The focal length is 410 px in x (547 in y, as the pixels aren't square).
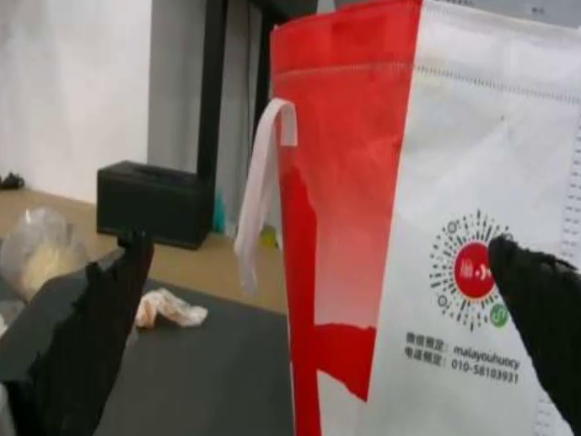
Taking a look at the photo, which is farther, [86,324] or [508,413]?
[508,413]

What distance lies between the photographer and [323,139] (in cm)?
22.8

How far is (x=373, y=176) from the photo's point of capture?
210 mm

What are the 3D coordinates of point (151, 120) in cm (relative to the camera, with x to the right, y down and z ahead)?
(-31.5, -16.5, 93.3)

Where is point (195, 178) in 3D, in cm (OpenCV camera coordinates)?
(-19.8, -6.2, 85.5)

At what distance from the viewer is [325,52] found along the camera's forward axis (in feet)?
0.722

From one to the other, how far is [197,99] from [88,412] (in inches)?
42.71

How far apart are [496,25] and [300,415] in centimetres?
20.5

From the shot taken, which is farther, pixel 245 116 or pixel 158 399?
pixel 245 116

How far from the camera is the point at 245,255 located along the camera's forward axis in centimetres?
29.8

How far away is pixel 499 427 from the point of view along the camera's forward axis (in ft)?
0.685

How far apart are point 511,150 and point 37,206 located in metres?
0.965

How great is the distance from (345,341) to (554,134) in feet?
0.420

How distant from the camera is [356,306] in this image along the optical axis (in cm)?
22.5

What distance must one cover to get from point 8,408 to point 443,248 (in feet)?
0.610

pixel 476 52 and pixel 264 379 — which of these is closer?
pixel 476 52

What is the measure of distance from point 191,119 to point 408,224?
97.2cm

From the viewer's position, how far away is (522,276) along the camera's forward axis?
0.356 feet

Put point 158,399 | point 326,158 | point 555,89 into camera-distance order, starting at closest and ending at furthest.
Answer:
point 555,89, point 326,158, point 158,399

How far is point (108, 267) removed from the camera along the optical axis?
9.9 cm

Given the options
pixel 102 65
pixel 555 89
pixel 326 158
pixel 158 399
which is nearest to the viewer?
pixel 555 89

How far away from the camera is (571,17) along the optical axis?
2.582m

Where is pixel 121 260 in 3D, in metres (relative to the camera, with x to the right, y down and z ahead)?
(-0.044, 0.008, 0.105)
